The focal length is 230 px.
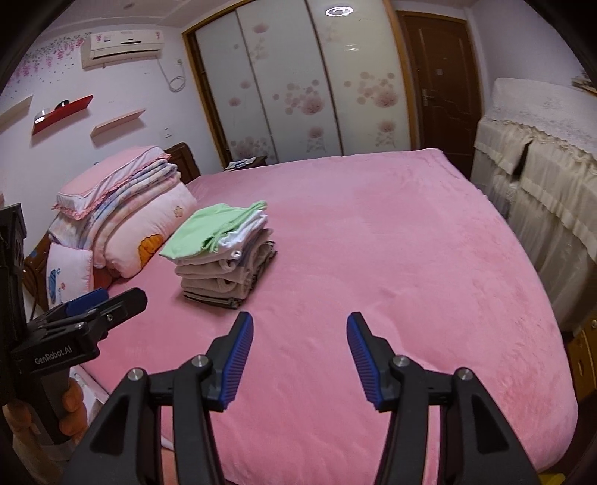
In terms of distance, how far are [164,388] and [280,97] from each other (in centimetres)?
241.0

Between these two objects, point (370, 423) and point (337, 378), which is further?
point (337, 378)

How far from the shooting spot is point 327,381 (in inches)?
14.98

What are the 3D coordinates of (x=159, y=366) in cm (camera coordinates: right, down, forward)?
(-37.1, 28.8, 46.8)

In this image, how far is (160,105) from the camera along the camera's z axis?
4.775ft

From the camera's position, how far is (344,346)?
0.432m

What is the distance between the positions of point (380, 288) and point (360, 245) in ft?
0.599

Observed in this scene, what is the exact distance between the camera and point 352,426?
0.982ft

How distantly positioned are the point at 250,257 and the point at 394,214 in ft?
1.699

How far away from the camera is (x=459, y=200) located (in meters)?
0.720

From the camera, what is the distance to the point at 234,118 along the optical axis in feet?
6.903

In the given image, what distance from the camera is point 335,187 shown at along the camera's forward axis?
1.061m

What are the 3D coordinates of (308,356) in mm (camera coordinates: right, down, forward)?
(17, 201, 432)

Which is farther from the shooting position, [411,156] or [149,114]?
[149,114]

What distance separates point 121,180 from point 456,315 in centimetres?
127.9

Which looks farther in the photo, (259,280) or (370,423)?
(259,280)

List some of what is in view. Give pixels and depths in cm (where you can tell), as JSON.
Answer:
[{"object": "folded quilt", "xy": [123, 216], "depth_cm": 78.3}, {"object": "light green garment", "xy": [213, 228]}, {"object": "pink bed", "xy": [391, 242], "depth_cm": 64.1}, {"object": "cloth-covered cabinet", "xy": [541, 168]}]

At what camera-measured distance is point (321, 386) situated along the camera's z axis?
0.375 m
